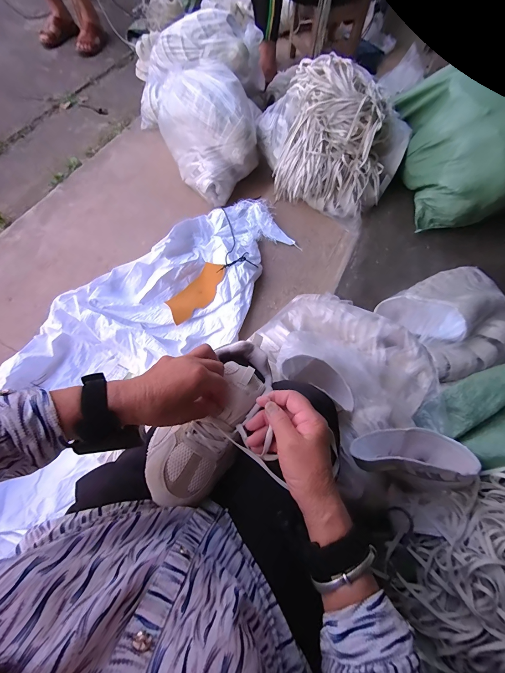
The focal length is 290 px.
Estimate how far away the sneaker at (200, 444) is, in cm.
40.2
